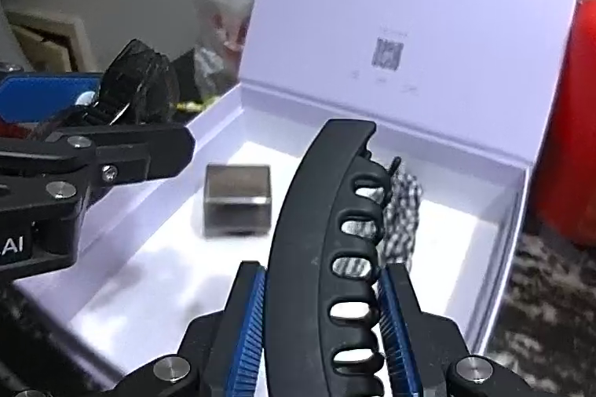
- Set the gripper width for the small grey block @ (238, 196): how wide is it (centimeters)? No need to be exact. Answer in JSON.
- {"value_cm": 4}
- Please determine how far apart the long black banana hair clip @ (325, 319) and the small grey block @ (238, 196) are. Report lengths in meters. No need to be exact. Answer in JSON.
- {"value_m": 0.20}
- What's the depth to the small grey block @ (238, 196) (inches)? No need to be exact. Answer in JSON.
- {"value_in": 12}
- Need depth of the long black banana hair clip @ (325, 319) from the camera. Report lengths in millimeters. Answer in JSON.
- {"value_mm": 109}
